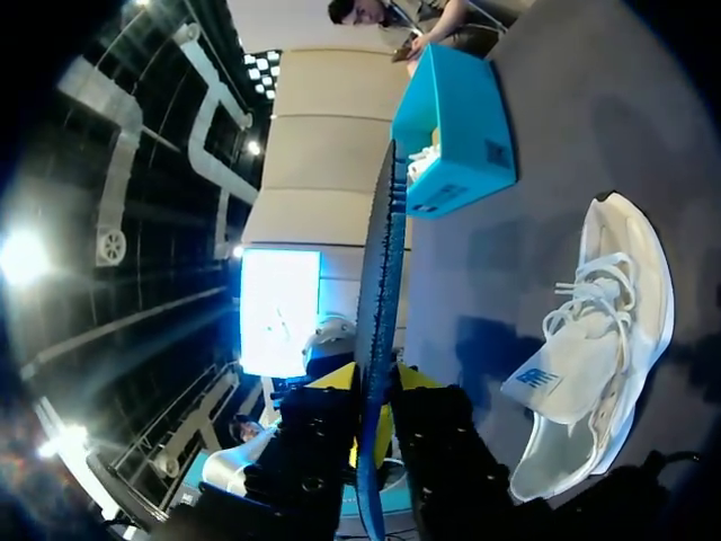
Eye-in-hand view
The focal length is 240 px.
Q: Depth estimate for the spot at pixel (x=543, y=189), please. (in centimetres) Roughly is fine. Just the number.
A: 26
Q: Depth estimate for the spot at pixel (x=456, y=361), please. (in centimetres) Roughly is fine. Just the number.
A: 50
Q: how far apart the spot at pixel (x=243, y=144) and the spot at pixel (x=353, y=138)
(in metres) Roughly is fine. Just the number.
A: 4.39
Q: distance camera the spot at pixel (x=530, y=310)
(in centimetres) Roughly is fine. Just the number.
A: 29
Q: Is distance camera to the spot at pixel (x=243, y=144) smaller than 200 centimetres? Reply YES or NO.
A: NO
